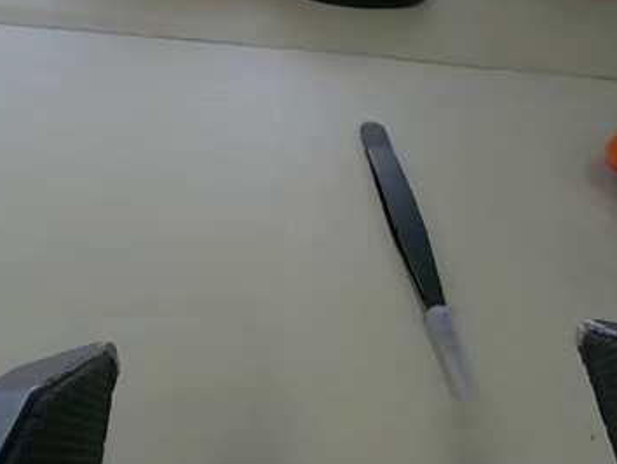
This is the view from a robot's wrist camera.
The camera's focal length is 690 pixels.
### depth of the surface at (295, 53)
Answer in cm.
26.2 centimetres

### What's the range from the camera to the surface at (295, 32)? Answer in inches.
11.0 inches

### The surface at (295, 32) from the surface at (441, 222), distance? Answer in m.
0.126 metres

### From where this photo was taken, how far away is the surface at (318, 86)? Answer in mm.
241 millimetres

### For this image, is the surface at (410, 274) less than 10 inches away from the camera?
yes

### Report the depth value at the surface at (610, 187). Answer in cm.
21.3 centimetres

